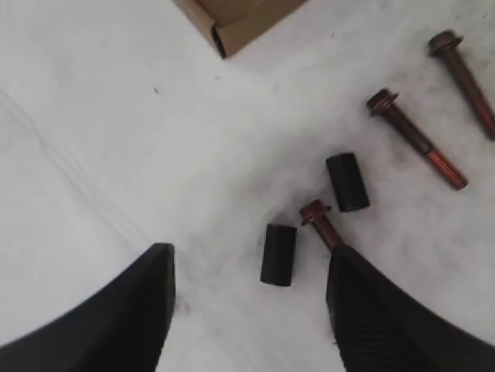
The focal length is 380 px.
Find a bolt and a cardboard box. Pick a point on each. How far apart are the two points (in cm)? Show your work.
Bolt: pixel (382, 105), depth ≈ 23.5 cm
Cardboard box: pixel (240, 27), depth ≈ 23.9 cm
Offset in the image plane ≈ 10.0 cm
Depth offset = 23.9 - 23.5 = 0.4 cm
Straight-line distance = √(offset in the image plane² + depth offset²) = √(10.0² + 0.4²) = 10.0 cm
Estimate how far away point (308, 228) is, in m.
0.234
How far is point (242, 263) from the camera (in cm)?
23.4
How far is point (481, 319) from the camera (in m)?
0.212
